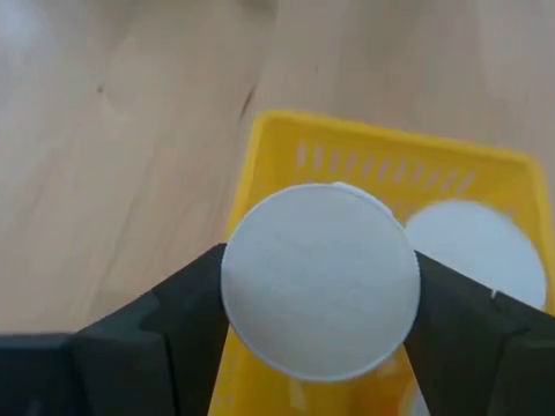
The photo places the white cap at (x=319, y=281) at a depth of 8.4 centimetres.
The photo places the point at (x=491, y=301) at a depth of 7.3 centimetres.
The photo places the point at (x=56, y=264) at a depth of 16.9 centimetres.
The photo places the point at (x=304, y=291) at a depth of 8.3 centimetres.
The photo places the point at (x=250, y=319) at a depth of 8.3 centimetres.
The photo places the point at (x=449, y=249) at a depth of 11.3 centimetres.
